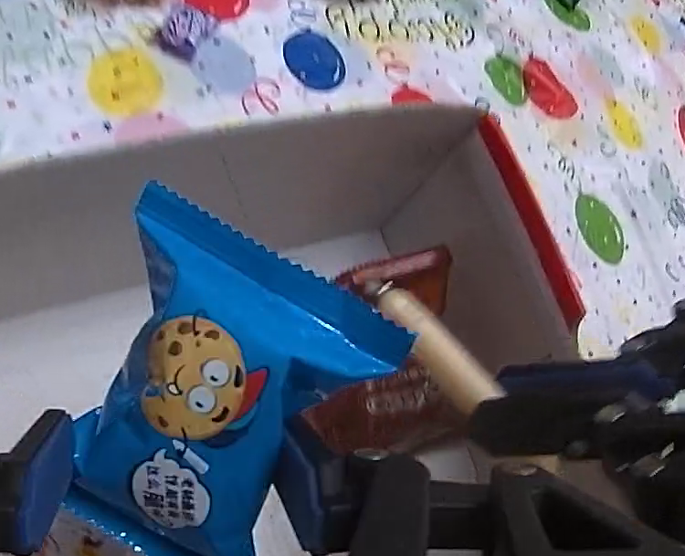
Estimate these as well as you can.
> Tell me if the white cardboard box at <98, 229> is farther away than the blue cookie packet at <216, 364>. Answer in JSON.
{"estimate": true}
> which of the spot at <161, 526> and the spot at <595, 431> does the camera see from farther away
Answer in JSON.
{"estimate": "spot at <595, 431>"}
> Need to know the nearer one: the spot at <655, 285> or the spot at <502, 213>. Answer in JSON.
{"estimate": "spot at <502, 213>"}
